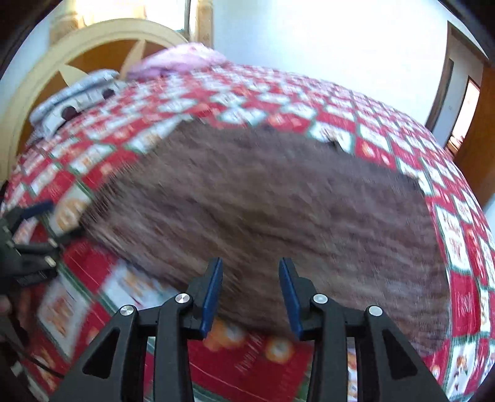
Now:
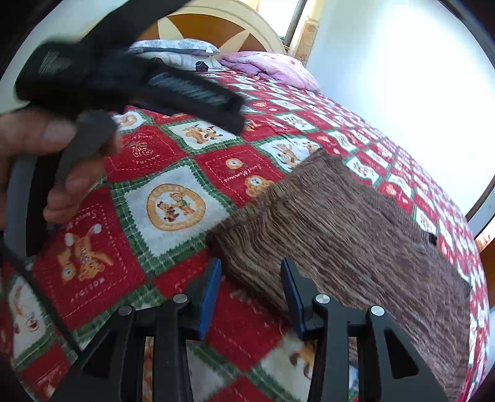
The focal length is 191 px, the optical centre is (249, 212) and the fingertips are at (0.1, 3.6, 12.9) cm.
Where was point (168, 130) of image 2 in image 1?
[69, 166]
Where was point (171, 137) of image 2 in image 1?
[70, 170]
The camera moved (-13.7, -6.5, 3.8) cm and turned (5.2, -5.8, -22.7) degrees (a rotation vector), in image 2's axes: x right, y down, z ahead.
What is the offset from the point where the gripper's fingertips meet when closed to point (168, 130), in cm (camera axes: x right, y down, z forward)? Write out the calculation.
In image 1: (69, 166)
Lens distortion: too large to triangulate
Depth ≈ 21.7 cm
Right of the camera ≈ -10.6 cm
Down from the camera ≈ -10.9 cm
From the fingertips = (right, down, depth) - fingertips = (-10.6, -10.9, 21.7) - (0.1, 3.6, 12.9) = (-10.7, -14.5, 8.8) cm
Is that point where the fingertips would close? no
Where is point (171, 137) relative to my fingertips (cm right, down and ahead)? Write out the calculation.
In image 1: (70, 170)
Lens distortion: too large to triangulate
Depth ≈ 20.9 cm
Right of the camera ≈ -9.7 cm
Down from the camera ≈ -9.4 cm
From the fingertips = (right, down, depth) - fingertips = (-9.7, -9.4, 20.9) - (0.1, 3.6, 12.9) = (-9.8, -13.0, 8.0) cm
Is that point where the fingertips would close? no
